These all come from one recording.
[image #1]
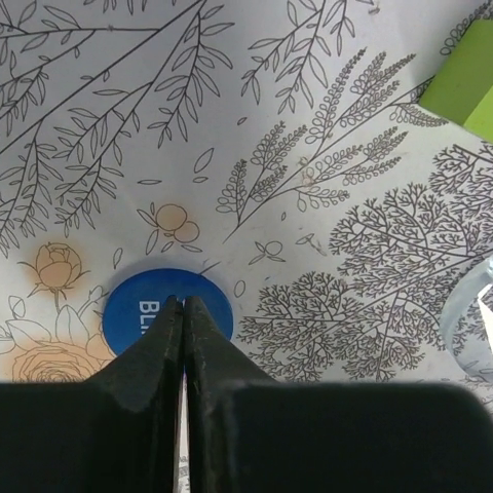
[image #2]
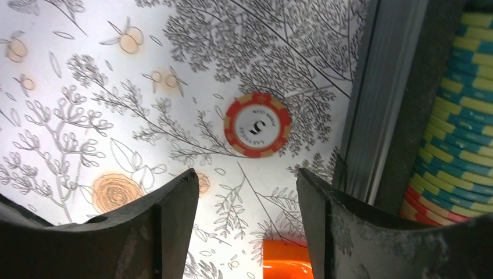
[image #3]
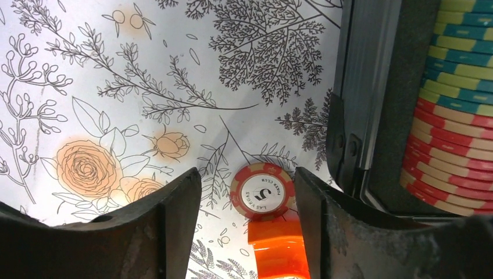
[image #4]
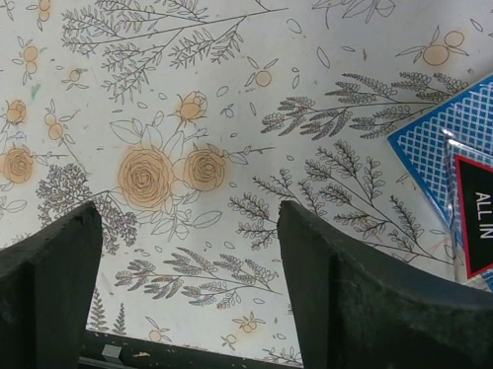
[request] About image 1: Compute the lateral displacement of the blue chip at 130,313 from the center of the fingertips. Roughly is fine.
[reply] left: 2 cm
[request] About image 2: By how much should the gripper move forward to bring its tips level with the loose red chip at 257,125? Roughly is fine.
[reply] 2 cm
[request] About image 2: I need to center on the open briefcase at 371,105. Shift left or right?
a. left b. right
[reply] b
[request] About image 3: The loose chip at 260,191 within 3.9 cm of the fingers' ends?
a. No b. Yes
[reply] b
